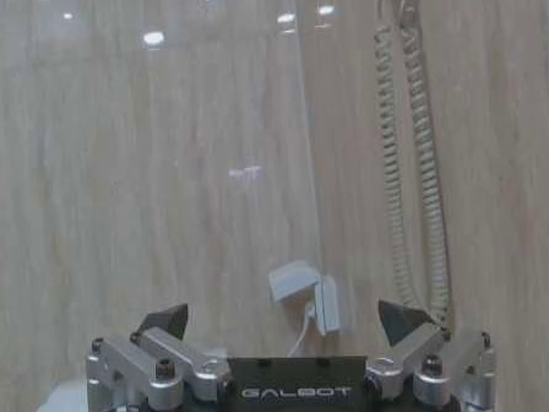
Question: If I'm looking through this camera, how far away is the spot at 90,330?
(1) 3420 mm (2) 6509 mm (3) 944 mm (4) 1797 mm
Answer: 3

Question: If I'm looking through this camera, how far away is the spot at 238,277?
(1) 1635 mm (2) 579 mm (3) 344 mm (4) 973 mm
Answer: 4

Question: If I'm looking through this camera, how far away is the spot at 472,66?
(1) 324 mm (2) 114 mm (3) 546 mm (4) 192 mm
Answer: 1

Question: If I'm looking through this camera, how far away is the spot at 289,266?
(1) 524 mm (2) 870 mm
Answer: 2

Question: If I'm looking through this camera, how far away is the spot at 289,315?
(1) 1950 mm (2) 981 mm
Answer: 2

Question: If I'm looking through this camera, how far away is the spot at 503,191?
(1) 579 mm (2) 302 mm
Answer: 2

